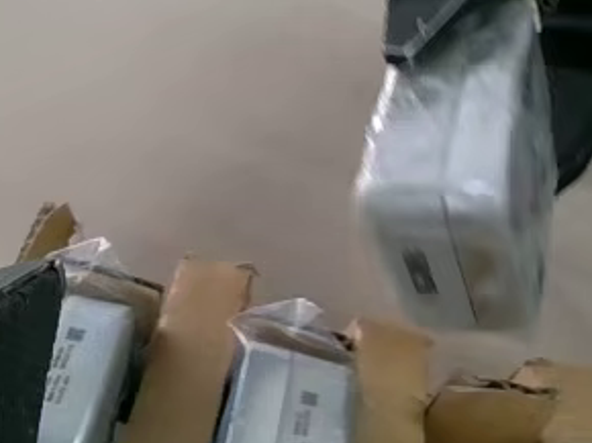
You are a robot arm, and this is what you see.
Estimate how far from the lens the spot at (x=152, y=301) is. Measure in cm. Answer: Roughly 16.5 cm.
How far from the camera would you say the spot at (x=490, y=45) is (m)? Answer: Close to 0.125 m.
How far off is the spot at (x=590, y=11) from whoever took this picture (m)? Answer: Close to 0.179 m.
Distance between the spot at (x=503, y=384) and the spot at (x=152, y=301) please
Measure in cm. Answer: Close to 7.6 cm.
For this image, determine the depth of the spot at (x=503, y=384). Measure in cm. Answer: I'd say 17.0 cm.
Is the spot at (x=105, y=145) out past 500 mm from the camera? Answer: no
